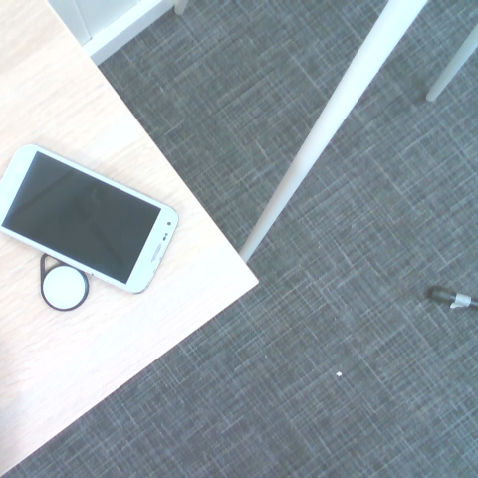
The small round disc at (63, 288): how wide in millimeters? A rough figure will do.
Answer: I'd estimate 35 mm.
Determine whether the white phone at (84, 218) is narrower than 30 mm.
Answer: No
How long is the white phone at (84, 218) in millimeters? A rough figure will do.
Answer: Looks like 131 mm.
